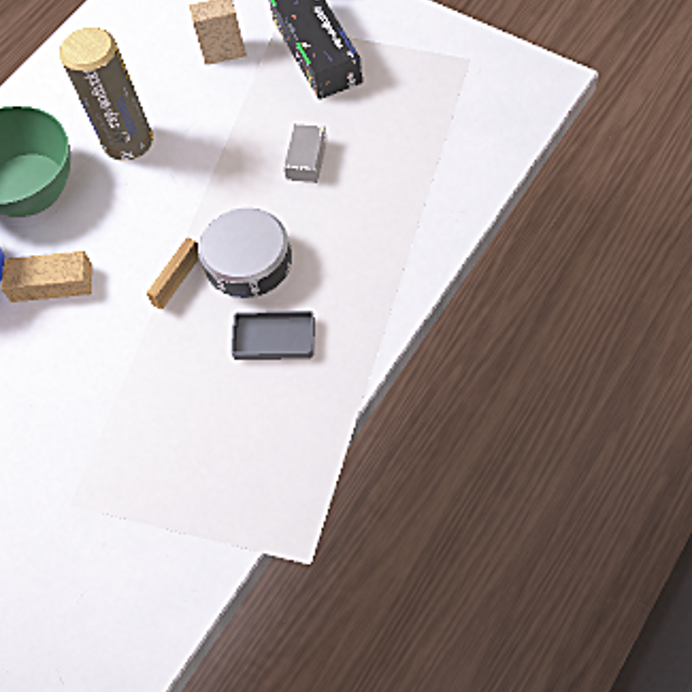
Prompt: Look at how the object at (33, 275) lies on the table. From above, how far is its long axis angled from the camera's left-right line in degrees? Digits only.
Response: 4

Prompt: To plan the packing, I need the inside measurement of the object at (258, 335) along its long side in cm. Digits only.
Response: 7.1

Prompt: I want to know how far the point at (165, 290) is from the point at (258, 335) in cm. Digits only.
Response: 9.8

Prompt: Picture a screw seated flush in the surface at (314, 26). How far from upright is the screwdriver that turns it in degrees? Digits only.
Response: 0

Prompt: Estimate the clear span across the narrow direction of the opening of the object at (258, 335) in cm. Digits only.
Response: 4.1

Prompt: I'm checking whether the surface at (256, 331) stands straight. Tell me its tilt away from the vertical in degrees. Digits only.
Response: 90

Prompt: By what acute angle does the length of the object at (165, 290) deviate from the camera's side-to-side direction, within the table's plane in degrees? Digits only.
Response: 61

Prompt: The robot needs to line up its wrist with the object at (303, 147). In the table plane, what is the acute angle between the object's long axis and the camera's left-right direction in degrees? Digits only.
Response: 80

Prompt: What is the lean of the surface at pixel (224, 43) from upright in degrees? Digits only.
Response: 0

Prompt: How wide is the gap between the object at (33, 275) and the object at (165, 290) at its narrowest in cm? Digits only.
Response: 6.2

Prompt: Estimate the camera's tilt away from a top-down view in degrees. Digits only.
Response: 30

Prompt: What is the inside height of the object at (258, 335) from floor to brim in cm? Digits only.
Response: 0.9

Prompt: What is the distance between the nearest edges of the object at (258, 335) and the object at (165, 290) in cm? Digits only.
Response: 6.9

